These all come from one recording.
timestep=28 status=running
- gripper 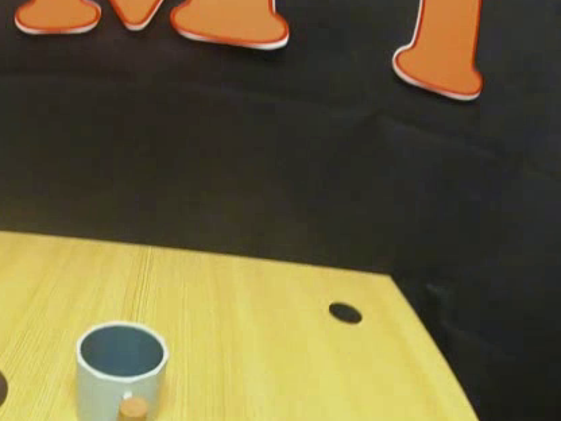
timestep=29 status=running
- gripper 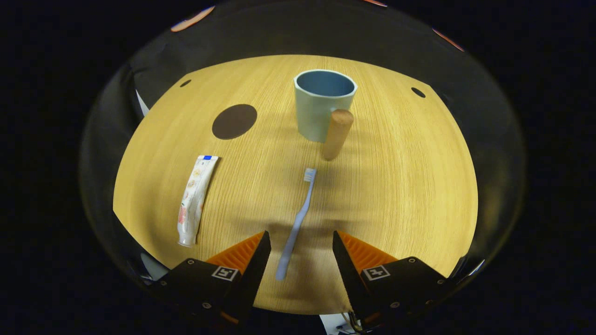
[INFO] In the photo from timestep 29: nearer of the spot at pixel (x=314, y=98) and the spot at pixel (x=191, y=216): the spot at pixel (x=314, y=98)
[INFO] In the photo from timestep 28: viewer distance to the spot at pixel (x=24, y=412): 300 mm
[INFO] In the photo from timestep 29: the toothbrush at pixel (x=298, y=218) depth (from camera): 183 mm
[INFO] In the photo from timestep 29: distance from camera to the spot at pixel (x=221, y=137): 234 mm
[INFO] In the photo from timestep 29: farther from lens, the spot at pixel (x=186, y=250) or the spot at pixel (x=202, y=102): the spot at pixel (x=202, y=102)
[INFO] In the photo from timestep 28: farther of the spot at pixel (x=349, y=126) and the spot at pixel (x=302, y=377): the spot at pixel (x=349, y=126)
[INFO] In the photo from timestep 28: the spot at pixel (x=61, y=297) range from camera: 494 mm
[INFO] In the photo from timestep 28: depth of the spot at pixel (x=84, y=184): 635 mm
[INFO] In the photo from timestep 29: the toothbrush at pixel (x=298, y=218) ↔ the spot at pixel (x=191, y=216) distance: 151 mm
